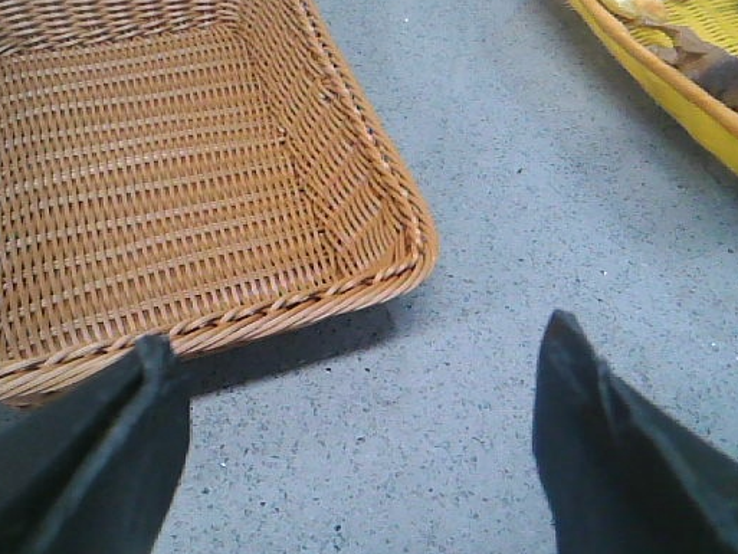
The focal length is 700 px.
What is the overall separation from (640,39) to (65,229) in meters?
0.430

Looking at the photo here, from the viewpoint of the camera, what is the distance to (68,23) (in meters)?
0.483

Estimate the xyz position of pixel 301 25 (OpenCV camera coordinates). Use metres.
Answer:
(-0.043, -0.159, 0.438)

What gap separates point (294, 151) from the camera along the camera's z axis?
1.408 feet

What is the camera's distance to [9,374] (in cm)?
27.2

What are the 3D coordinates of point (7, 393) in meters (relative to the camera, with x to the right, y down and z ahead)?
(-0.134, 0.043, 0.269)

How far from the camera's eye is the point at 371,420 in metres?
0.342

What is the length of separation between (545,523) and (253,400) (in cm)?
14.4

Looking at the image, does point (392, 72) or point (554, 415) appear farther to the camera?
point (392, 72)

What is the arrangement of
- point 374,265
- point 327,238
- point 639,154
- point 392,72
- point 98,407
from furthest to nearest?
point 392,72, point 639,154, point 327,238, point 374,265, point 98,407

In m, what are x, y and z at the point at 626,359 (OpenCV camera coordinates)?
(0.135, 0.043, 0.372)

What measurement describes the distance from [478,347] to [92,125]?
0.890 feet

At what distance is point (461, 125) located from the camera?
484 mm

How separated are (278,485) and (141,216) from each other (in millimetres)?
169

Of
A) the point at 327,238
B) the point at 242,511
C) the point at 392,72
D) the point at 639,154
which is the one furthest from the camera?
the point at 392,72

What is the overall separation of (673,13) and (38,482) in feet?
2.056

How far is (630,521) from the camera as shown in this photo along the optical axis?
0.276 ft

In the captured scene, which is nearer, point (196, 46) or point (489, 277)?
point (489, 277)

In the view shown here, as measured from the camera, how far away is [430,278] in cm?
39.7

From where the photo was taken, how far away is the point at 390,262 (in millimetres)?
342

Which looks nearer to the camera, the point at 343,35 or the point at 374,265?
the point at 374,265

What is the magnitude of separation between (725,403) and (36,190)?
1.272 ft

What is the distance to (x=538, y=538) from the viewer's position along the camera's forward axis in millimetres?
313
